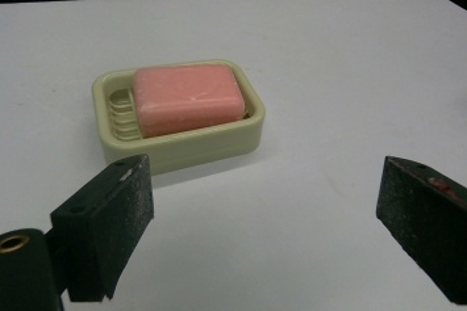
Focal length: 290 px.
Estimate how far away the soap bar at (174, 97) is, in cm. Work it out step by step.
Real span: about 7.5 cm
Endpoints: (136, 104), (238, 86)
Apparent span = sqrt((238 - 136)^2 + (104 - 86)^2) = 104 px
Distance from the camera = focal length * real span / apparent span = 290 * 7.5 / 104 = 20.9 cm
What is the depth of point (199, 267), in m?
0.174
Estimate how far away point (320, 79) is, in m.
0.312
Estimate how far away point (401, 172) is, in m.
0.082
